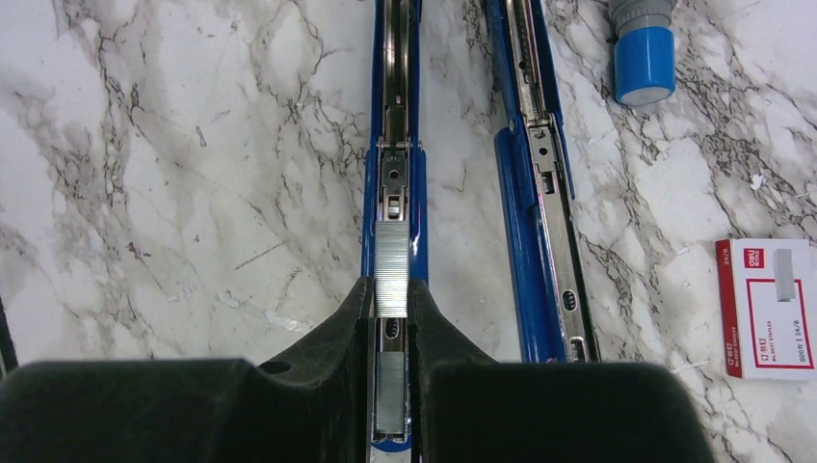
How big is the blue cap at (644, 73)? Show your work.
Physical span ≈ 3.7 cm
Endpoints: (643, 28), (645, 103)
Span in pixels = sqrt((645 - 643)^2 + (103 - 28)^2) = 75 px
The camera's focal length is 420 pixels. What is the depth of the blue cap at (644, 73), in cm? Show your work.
Depth = focal length * physical span / span in pixels = 420 * 3.7 / 75 = 20.7 cm
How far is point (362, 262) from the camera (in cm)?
20.7
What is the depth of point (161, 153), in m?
0.231
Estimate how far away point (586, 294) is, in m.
0.189
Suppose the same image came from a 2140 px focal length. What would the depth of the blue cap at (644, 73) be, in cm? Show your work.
Depth = focal length * physical span / span in pixels = 2140 * 3.7 / 75 = 105.6 cm
